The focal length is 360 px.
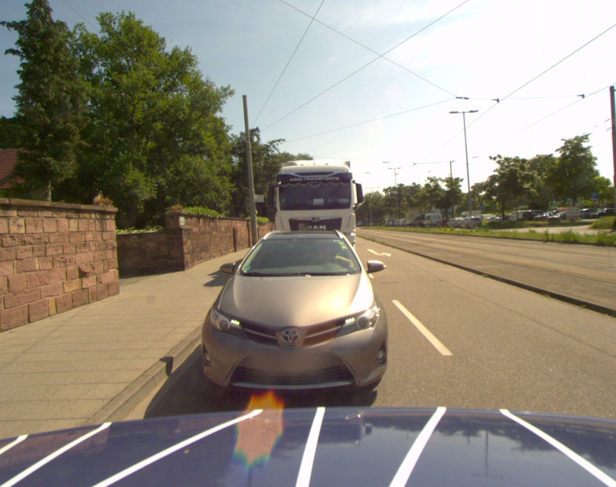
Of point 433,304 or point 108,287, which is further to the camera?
point 108,287

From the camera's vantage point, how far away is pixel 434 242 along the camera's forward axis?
77.8 feet

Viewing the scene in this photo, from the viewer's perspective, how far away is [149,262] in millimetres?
13203

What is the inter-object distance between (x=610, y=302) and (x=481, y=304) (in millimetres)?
2160

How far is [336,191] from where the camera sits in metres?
12.6

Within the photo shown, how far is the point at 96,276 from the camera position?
7566mm

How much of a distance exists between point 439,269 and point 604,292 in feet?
17.1

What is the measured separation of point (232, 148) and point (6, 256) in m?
39.7

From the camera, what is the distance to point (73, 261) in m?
6.92

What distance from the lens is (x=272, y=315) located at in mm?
3183

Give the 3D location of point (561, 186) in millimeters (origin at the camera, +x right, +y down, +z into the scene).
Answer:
(29295, -6606, 39743)

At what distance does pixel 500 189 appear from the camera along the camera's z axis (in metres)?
43.0

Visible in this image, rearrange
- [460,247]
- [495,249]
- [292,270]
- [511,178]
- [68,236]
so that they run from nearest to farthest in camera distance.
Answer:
[292,270] → [68,236] → [495,249] → [460,247] → [511,178]

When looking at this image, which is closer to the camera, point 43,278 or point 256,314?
point 256,314

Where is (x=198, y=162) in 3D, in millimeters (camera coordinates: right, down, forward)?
(-9595, -7139, 31668)

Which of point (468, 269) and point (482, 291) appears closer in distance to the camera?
point (482, 291)

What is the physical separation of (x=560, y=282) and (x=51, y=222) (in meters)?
10.8

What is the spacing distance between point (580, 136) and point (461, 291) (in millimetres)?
42666

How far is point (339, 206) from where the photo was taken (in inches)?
418

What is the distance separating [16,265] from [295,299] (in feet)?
15.9

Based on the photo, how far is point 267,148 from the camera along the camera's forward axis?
3768cm

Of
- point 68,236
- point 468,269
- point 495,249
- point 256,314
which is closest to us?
point 256,314

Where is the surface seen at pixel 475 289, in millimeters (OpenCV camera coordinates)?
(4038, 1092, 8427)
